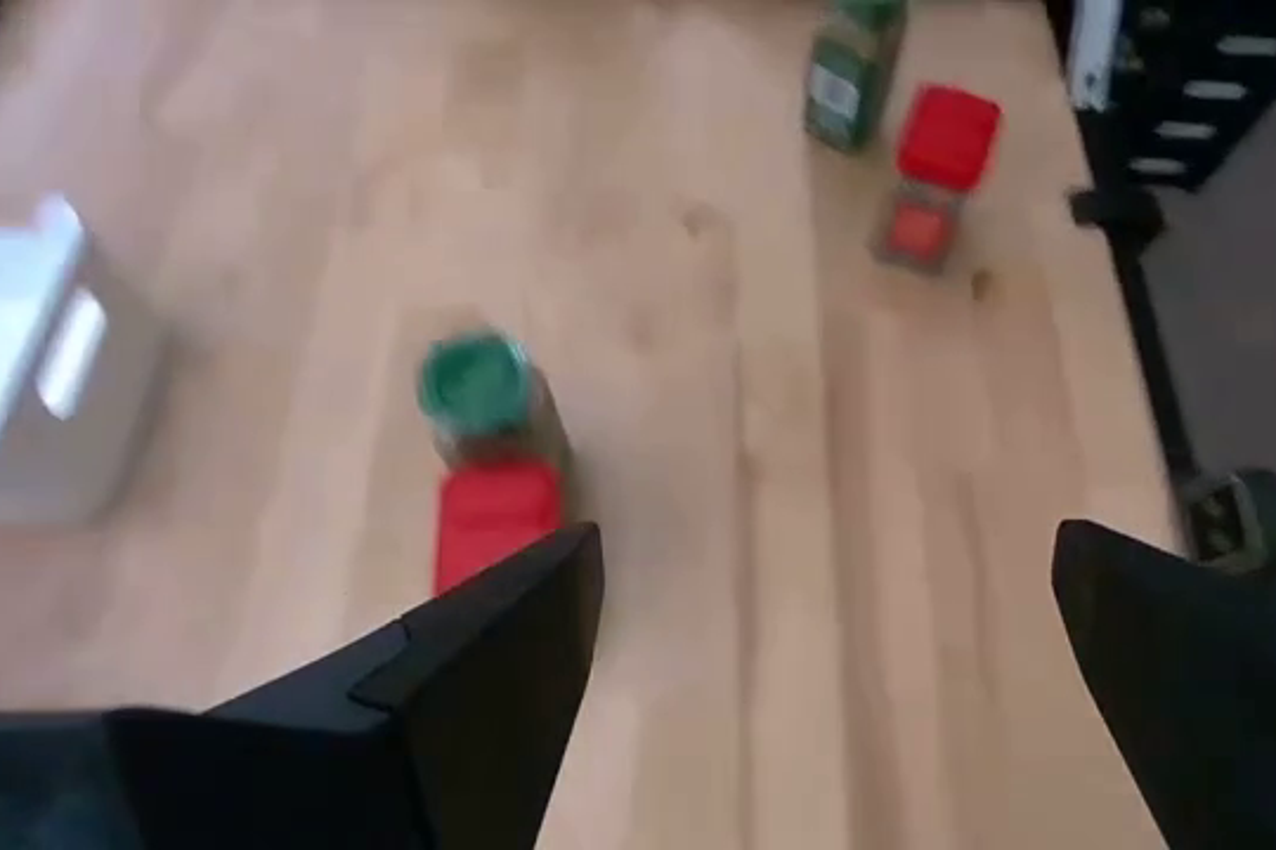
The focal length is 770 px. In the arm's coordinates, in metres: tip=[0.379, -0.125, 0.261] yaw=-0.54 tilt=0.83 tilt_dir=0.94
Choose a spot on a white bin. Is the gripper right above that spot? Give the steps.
White bin: pixel (74, 331)
Going straight down, the gripper lands at: (718, 747)
Gap right in the picture ~ -0.295 m
Gap up in the picture ~ 0.162 m
Picture right, in the arm's axes = (cos(yaw), sin(yaw)) = (cos(-0.54), sin(-0.54)) = (0.858, -0.514)
Picture up, in the arm's axes = (-sin(yaw), cos(yaw)) = (0.514, 0.858)
Move = gap right * picture right + gap up * picture up = -0.295 * (0.858, -0.514) + 0.162 * (0.514, 0.858) = (-0.170, 0.291) m
New position = tip + move = (0.379, -0.125) + (-0.170, 0.291) = (0.209, 0.166) m
Distance to move = sqrt((-0.170)**2 + 0.291**2) = 0.337 m
Lined up (within 0.02 m)? 0.337 >= 0.02, so no
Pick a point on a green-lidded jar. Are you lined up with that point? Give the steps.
Green-lidded jar: pixel (856, 46)
Going straight down, the gripper lands at: (718, 747)
Gap right in the picture ~ 0.064 m
Gap up in the picture ~ 0.356 m
Picture right, in the arm's axes = (cos(yaw), sin(yaw)) = (cos(-0.54), sin(-0.54)) = (0.858, -0.514)
Picture up, in the arm's axes = (-sin(yaw), cos(yaw)) = (0.514, 0.858)
Move = gap right * picture right + gap up * picture up = 0.064 * (0.858, -0.514) + 0.356 * (0.514, 0.858) = (0.238, 0.273) m
New position = tip + move = (0.379, -0.125) + (0.238, 0.273) = (0.617, 0.148) m
Distance to move = sqrt(0.238**2 + 0.273**2) = 0.362 m
Lined up (within 0.02 m)? 0.362 >= 0.02, so no
